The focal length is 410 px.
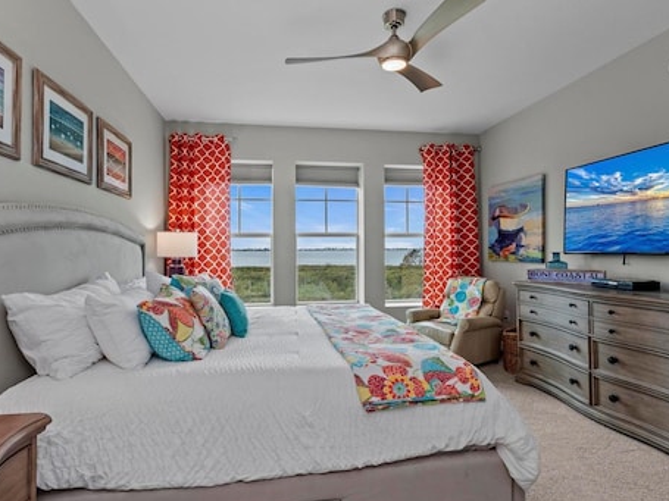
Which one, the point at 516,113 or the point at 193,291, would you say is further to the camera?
the point at 516,113

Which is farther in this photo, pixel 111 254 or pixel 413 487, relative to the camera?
pixel 111 254

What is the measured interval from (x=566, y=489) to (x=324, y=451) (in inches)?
56.0

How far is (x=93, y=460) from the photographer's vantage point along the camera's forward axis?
1.43m

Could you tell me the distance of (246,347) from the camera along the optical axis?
83.3 inches

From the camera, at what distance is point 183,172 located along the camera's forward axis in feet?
14.6

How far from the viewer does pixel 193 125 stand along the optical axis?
4594 millimetres

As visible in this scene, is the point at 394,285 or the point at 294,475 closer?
the point at 294,475

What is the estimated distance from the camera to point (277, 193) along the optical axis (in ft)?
15.9

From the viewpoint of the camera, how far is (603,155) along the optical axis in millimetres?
3393

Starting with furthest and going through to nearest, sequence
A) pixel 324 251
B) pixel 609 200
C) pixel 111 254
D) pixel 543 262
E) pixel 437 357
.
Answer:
pixel 324 251 > pixel 543 262 > pixel 609 200 > pixel 111 254 > pixel 437 357

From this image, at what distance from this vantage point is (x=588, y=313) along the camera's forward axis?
2.98m

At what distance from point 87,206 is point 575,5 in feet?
10.6

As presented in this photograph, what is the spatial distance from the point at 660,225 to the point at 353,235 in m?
3.10

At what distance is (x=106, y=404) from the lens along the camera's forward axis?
4.85 feet

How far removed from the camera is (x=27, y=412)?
4.74 ft

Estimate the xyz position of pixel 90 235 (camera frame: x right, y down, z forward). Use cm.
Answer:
(-143, -9, 238)

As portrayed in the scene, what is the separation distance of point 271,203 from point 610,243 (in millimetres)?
3350

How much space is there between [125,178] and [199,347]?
6.52ft

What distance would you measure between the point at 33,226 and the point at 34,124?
1.86ft

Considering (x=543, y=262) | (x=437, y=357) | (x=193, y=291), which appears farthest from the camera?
(x=543, y=262)

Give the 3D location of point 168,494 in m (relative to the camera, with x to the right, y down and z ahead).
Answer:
(-0.60, 0.87, 1.48)

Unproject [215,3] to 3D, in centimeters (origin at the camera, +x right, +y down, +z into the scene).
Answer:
(-70, -146, 239)
